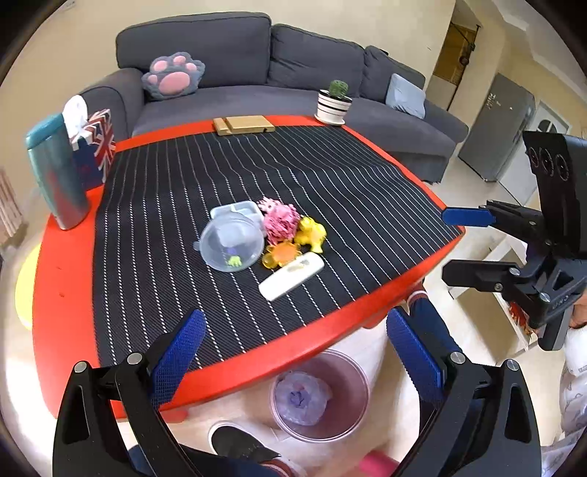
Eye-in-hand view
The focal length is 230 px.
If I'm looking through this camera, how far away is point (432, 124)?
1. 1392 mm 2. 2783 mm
1

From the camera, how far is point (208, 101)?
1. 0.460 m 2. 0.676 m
2

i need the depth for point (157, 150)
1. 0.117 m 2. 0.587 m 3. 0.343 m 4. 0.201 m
3

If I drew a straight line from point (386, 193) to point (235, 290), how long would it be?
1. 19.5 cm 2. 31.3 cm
2

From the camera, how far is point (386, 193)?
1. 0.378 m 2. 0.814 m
1

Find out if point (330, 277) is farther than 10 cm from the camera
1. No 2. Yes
2

